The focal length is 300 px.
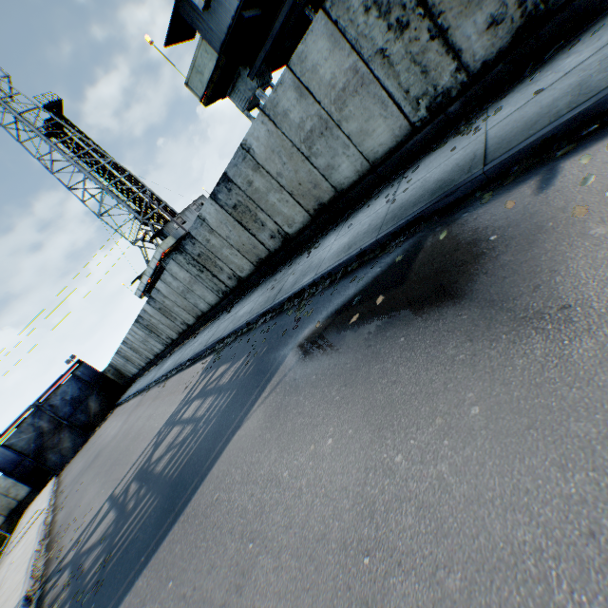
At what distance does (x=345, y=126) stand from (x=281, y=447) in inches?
273

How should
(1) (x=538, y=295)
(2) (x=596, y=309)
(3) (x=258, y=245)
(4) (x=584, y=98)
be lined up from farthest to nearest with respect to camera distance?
(3) (x=258, y=245), (4) (x=584, y=98), (1) (x=538, y=295), (2) (x=596, y=309)

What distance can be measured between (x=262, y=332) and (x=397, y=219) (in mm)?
4267

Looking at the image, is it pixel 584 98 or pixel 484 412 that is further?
pixel 584 98

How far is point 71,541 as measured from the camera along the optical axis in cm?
813

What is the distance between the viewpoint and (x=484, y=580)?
58.3 inches

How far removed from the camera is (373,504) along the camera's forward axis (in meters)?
2.20

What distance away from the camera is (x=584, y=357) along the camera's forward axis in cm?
181

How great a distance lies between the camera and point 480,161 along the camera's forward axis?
429 cm

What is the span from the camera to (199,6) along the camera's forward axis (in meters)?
9.28

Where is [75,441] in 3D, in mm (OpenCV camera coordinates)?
(-23451, 14090, 31203)

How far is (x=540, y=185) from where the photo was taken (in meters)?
3.24

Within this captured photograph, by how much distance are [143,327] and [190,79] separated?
52.8 feet

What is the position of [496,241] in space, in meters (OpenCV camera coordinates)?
(2.00, -0.65, 3.16)

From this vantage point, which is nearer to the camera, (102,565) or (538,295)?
(538,295)

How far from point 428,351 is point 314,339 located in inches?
93.5

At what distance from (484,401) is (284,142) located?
783 cm

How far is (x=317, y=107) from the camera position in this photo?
705 cm

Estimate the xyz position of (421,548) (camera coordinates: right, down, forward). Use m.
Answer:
(0.69, 1.43, 1.78)

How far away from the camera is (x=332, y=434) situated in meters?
3.06

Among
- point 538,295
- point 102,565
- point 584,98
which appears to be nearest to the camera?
point 538,295

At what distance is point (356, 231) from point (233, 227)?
574cm

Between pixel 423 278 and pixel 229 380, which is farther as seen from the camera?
pixel 229 380
